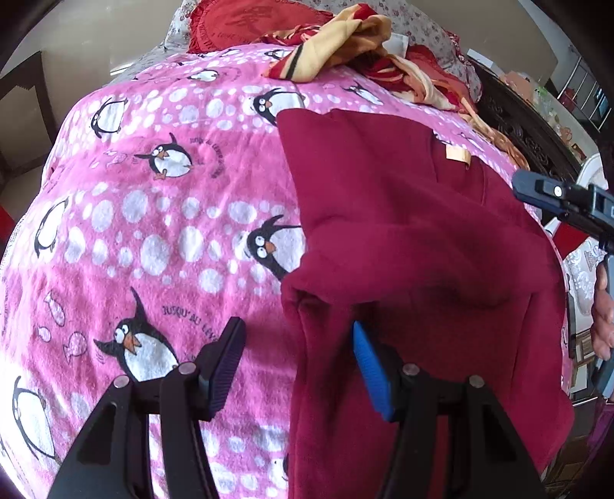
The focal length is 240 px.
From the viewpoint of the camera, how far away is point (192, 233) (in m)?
0.132

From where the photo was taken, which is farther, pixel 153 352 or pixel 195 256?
pixel 195 256

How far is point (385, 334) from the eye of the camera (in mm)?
131

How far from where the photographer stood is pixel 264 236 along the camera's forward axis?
0.148m

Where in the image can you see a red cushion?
[245, 23]

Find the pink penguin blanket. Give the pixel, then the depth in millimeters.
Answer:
(153, 214), 125 millimeters

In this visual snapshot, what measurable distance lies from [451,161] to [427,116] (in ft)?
0.337

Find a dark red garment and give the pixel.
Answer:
(415,245)

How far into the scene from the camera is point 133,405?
0.182 ft

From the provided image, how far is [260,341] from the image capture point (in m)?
0.122

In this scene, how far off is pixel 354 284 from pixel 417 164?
16.0cm

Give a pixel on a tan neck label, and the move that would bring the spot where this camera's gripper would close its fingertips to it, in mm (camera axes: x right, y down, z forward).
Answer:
(454, 153), offset (181, -159, 72)

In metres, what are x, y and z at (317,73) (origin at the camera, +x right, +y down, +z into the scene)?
(0.025, -0.223, 0.210)

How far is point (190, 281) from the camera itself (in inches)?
4.83

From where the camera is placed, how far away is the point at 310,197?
0.456 feet

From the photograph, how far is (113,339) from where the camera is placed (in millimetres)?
92

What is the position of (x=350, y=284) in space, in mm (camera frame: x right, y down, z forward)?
(25, 10, 109)

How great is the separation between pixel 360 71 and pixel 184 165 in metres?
0.289

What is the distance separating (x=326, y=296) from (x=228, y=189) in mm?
98

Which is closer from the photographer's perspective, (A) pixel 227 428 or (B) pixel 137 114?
(A) pixel 227 428

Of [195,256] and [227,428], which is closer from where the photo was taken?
[227,428]
